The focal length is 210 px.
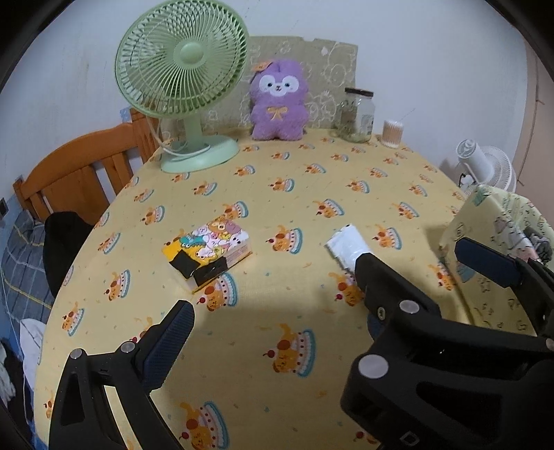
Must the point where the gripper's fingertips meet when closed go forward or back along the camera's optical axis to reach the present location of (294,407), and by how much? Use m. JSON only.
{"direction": "back", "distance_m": 0.019}

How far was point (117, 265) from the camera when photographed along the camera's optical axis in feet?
0.645

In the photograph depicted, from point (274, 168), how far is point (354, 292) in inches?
9.97

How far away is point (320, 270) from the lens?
19.6cm

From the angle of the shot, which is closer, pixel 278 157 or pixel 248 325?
pixel 248 325

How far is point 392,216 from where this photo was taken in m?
0.255

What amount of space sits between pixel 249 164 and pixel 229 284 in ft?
0.828

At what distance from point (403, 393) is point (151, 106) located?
1.225 feet

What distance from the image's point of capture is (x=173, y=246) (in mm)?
183

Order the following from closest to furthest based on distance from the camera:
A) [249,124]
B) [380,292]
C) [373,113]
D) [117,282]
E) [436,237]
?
[380,292] → [117,282] → [436,237] → [373,113] → [249,124]

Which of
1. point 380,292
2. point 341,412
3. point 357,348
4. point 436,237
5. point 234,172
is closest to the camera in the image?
point 380,292

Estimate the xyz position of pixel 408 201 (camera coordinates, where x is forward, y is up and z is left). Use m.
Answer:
(0.284, 0.063, -0.200)

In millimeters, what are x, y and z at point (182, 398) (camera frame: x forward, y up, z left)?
(111, -113, 69)

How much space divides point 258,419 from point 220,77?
16.53 inches

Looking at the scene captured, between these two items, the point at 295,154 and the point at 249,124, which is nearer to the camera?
the point at 295,154

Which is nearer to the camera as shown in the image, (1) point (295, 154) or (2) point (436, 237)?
(2) point (436, 237)

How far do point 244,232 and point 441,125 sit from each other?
82.3 centimetres

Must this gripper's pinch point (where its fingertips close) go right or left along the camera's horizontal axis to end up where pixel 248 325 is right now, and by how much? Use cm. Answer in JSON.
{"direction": "left", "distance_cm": 2.4}

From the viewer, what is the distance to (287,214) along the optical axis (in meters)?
0.257

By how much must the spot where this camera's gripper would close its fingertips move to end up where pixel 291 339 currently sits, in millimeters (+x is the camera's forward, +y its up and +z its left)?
(19, -39, -9)

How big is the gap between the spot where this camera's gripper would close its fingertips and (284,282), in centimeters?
5.7

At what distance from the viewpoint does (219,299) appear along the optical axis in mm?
174

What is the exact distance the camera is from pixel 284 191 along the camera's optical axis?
29.4cm

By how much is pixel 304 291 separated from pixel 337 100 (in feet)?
1.845

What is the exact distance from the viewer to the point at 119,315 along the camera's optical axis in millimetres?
154

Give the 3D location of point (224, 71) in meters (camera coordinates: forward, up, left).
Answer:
(0.254, 0.276, 0.089)

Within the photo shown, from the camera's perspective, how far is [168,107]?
242 mm
